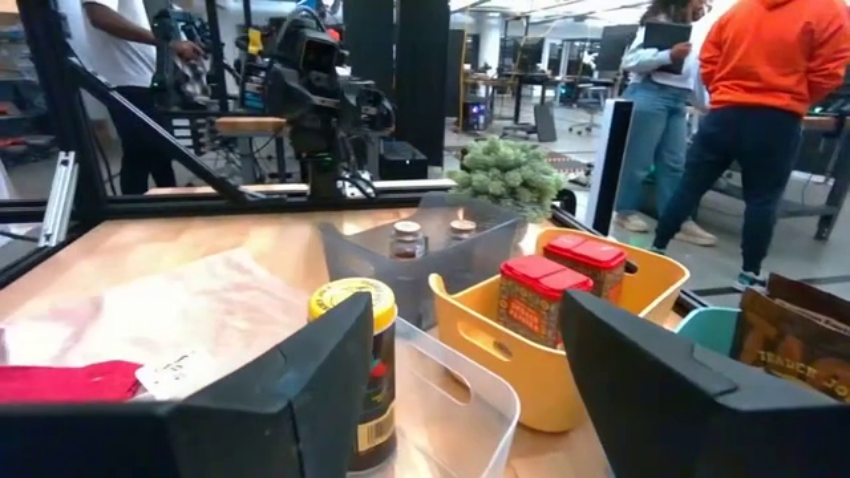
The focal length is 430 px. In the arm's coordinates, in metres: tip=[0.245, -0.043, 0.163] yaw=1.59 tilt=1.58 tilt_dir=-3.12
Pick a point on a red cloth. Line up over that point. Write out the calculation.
Red cloth: pixel (98, 383)
Spot straight below the gripper: below the picture
Offset right in the picture ~ -0.231 m
Offset up in the picture ~ 0.147 m
Picture right, in the arm's axes = (cos(yaw), sin(yaw)) = (cos(1.59), sin(1.59)) = (-0.019, 1.000)
Picture up, in the arm's axes = (-sin(yaw), cos(yaw)) = (-1.000, -0.019)
Move = offset right * picture right + offset up * picture up = -0.231 * (-0.019, 1.000) + 0.147 * (-1.000, -0.019) = (-0.143, -0.234) m
New position = tip + move = (0.245, -0.043) + (-0.143, -0.234) = (0.102, -0.277) m
Length of the move = sqrt((-0.143)**2 + (-0.234)**2) = 0.274 m
Already lined up (within 0.02 m)? 0.274 >= 0.02, so no
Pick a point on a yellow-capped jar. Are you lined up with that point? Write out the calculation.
Yellow-capped jar: pixel (376, 425)
Spot straight below the gripper: below the picture
Offset right in the picture ~ -0.034 m
Offset up in the picture ~ 0.107 m
Picture right, in the arm's axes = (cos(yaw), sin(yaw)) = (cos(1.59), sin(1.59)) = (-0.019, 1.000)
Picture up, in the arm's axes = (-sin(yaw), cos(yaw)) = (-1.000, -0.019)
Move = offset right * picture right + offset up * picture up = -0.034 * (-0.019, 1.000) + 0.107 * (-1.000, -0.019) = (-0.106, -0.036) m
New position = tip + move = (0.245, -0.043) + (-0.106, -0.036) = (0.139, -0.079) m
Length of the move = sqrt((-0.106)**2 + (-0.036)**2) = 0.112 m
Lined up (within 0.02 m)? 0.112 >= 0.02, so no
